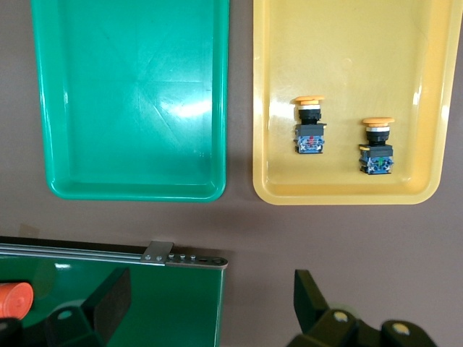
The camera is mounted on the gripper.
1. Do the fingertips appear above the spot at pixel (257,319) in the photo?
Yes.
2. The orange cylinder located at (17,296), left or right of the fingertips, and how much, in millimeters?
It comes to 260 mm left.
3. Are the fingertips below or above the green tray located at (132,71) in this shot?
In the shot, the fingertips are below the green tray located at (132,71).
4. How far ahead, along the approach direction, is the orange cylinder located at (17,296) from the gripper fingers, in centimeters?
17.6 cm.
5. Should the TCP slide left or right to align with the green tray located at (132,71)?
Left, that's it.
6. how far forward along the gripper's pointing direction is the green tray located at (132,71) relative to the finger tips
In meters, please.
0.250 m.
